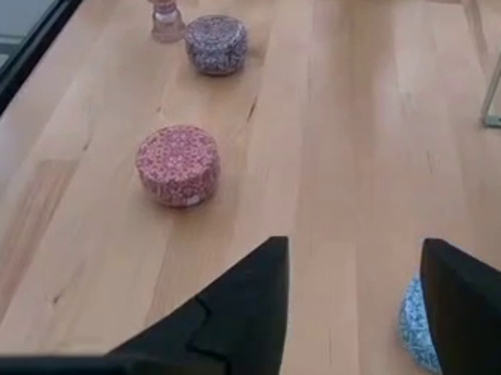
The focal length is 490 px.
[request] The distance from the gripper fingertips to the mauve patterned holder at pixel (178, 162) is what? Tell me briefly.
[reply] The gap is 282 mm.
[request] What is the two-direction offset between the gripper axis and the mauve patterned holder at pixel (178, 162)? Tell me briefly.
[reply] Go 114 mm left and 62 mm down.
